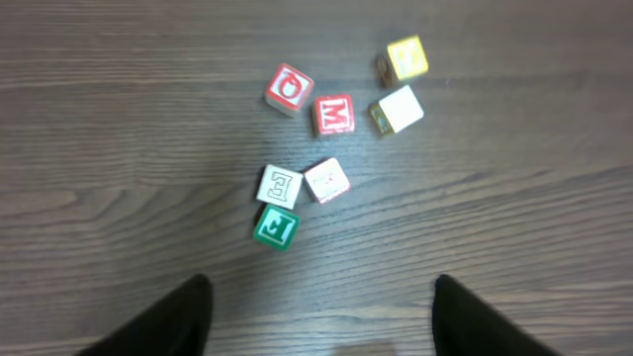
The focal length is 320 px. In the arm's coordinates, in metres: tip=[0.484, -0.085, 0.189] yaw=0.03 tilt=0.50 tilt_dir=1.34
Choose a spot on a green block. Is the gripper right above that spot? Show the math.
Green block: at (275, 228)
Where the gripper would land: (286, 225)
Error right in the picture ≈ -0.008 m
Error up in the picture ≈ -0.003 m
Picture right, in the arm's axes = (cos(yaw), sin(yaw)) = (cos(0.03), sin(0.03)) = (1.000, 0.030)
Picture up, in the arm's axes = (-sin(yaw), cos(yaw)) = (-0.030, 1.000)
Move = error right × picture right + error up × picture up = -0.008 × (1.000, 0.030) + (-0.003) × (-0.030, 1.000) = (-0.008, -0.003) m
Goal = tip + move = (0.484, -0.085) + (-0.008, -0.003) = (0.476, -0.088) m
Distance to move = √((-0.008)² + (-0.003)²) = 0.009 m
Lined up (within 0.02 m)? 0.009 < 0.02, so yes
